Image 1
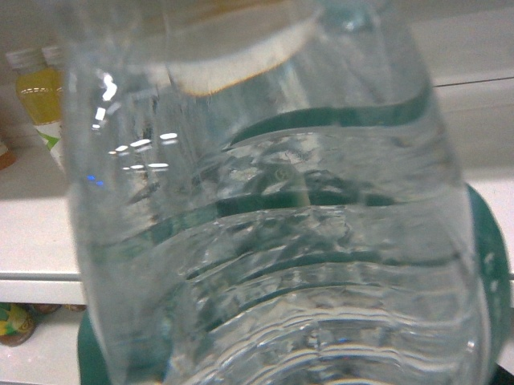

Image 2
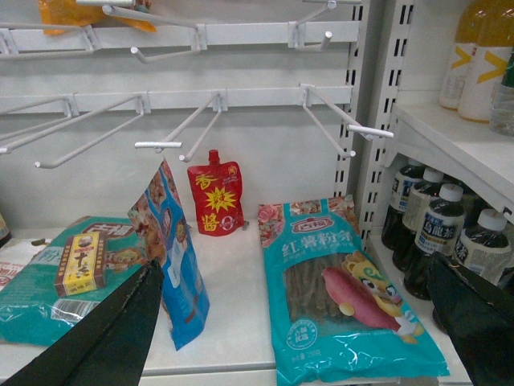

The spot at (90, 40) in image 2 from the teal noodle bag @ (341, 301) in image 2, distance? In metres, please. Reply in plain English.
The distance is about 0.540 meters.
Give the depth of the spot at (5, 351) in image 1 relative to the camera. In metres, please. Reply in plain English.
Close to 0.633 meters.
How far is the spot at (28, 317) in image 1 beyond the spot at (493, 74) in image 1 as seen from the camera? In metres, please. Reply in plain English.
0.178 meters farther.
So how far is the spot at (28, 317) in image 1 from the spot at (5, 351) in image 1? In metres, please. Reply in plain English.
The distance is about 0.079 meters.
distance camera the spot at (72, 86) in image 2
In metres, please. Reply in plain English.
0.549 meters.
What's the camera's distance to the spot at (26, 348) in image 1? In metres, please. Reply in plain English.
I'd say 0.631 meters.
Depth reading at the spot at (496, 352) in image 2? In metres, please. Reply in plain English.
Maybe 0.076 meters.
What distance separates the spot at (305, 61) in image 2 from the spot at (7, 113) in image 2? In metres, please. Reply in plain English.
roughly 0.543 meters
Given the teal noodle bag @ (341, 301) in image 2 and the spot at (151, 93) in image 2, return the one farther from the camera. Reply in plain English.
I think the spot at (151, 93) in image 2.
